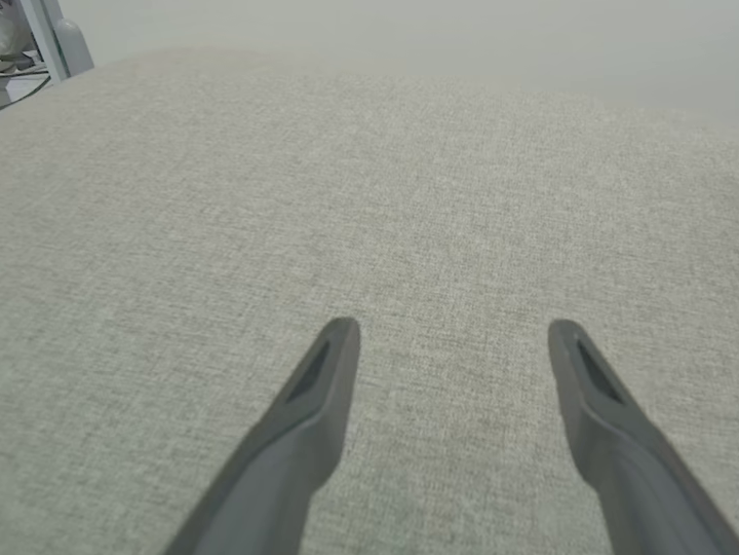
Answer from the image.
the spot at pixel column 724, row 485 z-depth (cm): 12.2
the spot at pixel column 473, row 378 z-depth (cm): 15.5
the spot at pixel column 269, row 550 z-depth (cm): 6.7
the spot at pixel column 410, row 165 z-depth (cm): 25.2
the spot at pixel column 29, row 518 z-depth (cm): 14.2
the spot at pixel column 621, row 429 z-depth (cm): 6.9
